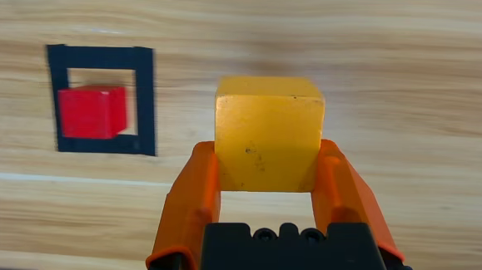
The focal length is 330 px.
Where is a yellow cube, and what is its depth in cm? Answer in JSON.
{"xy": [269, 123], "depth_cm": 12.2}
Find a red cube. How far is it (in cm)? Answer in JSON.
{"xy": [93, 110], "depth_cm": 26.8}
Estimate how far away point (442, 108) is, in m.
0.292
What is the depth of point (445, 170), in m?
0.306
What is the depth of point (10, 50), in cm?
30.0
